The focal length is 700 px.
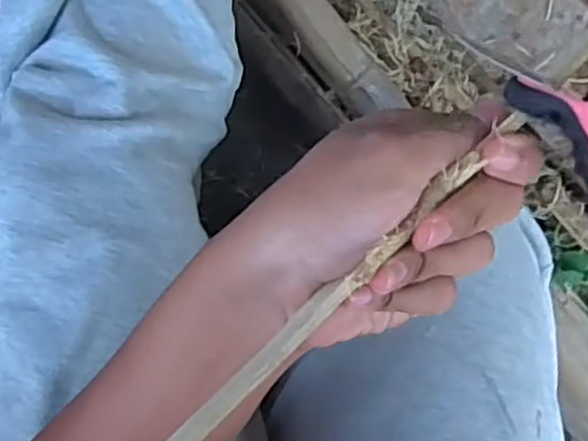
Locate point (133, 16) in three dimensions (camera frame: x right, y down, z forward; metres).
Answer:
(-0.112, -0.140, 0.471)

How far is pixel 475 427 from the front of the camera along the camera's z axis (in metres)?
0.438

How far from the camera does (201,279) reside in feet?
0.935

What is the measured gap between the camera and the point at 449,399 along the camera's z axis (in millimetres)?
439

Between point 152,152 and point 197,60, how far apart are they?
9.8cm

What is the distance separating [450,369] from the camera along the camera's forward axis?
1.460 feet

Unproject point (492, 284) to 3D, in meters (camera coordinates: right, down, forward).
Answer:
(0.123, 0.041, 0.475)

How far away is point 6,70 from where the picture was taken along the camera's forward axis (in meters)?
0.453

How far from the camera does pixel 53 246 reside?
1.304ft

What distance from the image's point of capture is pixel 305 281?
267 mm

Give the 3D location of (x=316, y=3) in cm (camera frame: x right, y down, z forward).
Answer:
(1.6, -20.4, 67.2)

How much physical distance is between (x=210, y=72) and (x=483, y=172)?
0.284m

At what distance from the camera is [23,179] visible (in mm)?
396

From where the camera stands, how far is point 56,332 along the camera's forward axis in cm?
39.9
